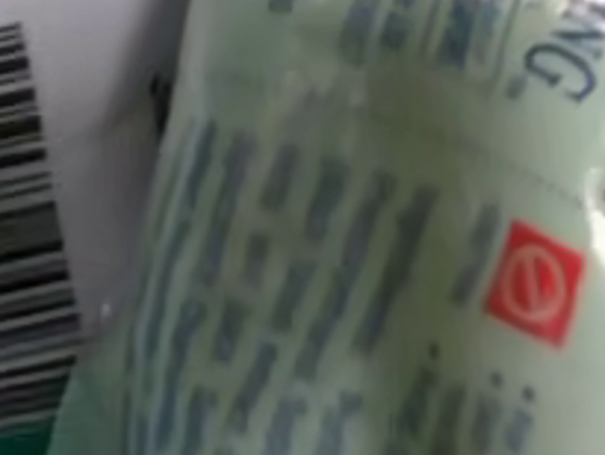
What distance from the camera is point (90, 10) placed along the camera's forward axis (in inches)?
4.69

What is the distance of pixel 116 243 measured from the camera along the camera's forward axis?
12.4 cm

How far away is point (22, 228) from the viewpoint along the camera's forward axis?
0.121m

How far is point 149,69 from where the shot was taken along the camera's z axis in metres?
0.122

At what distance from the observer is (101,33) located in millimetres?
120

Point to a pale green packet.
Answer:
(435, 273)

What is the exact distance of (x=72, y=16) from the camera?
0.119m

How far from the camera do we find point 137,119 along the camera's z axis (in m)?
0.123

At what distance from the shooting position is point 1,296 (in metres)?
0.122
